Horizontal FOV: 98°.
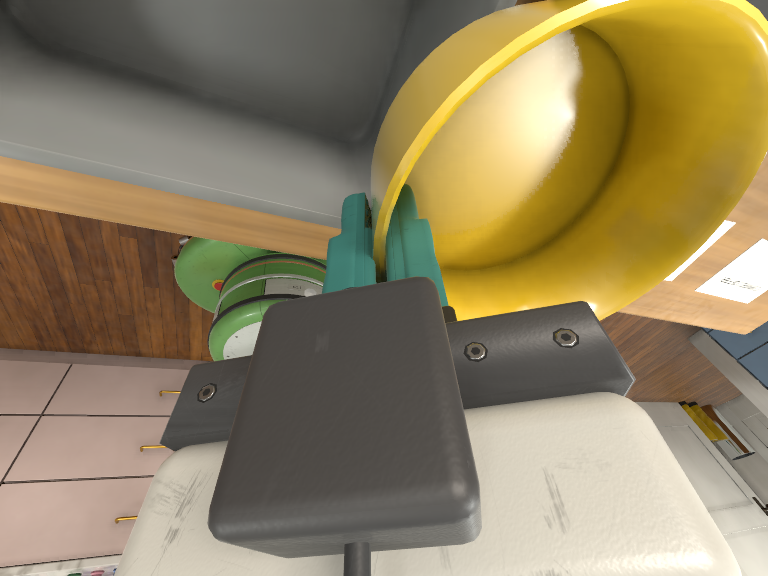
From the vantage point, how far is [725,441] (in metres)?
3.251

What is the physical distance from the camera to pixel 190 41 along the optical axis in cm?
21.4

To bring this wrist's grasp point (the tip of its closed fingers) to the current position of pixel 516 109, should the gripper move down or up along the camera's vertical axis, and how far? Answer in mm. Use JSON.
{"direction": "up", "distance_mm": 40}

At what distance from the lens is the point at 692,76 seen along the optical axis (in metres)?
0.112

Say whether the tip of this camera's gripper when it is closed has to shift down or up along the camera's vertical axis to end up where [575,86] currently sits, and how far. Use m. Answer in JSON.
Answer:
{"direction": "up", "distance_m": 0.049}

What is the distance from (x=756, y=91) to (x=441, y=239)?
11.8 cm

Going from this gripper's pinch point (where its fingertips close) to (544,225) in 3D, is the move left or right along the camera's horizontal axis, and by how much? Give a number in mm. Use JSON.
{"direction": "right", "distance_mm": 90}

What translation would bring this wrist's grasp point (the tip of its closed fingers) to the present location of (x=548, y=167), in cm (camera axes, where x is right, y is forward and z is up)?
(8.0, 0.5, 2.4)

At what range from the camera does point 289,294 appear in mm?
846

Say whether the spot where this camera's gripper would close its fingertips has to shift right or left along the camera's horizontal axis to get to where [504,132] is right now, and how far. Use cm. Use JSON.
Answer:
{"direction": "right", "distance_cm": 5.3}

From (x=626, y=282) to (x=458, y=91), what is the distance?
0.439ft

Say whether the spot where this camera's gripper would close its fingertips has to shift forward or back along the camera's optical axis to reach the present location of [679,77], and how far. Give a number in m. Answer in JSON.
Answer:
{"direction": "back", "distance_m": 0.038}

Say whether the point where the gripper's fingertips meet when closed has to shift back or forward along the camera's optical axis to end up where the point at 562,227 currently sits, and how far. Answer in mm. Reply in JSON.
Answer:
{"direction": "forward", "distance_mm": 34}

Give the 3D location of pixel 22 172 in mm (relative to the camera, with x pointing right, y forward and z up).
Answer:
(-274, 253, 88)

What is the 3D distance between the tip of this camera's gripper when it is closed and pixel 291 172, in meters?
0.094

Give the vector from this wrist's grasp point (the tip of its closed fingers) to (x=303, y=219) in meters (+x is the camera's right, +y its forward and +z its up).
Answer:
(-0.048, 0.046, 0.008)

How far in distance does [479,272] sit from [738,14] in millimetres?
135

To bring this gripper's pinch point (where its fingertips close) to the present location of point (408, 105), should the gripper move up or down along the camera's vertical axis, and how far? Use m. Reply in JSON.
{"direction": "up", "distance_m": 0.026}

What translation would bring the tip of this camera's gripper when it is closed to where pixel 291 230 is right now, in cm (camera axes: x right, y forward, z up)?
(-9.0, 17.0, 2.2)

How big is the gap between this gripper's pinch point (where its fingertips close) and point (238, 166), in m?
0.105
